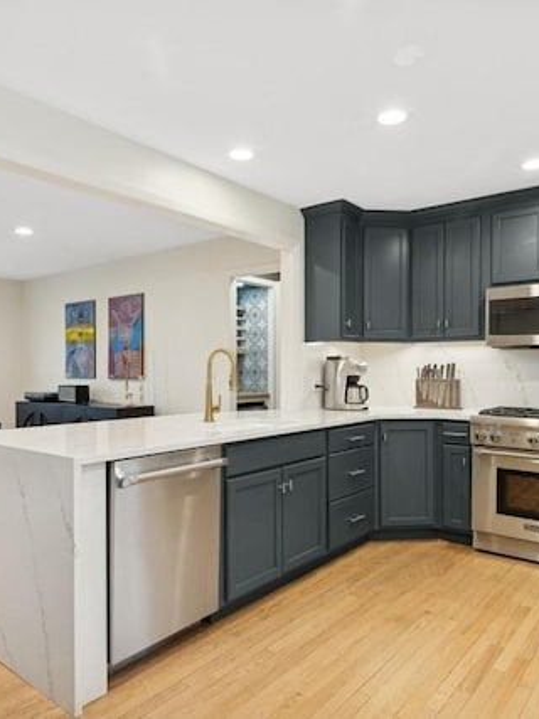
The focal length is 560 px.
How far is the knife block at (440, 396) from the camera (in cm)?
442.2
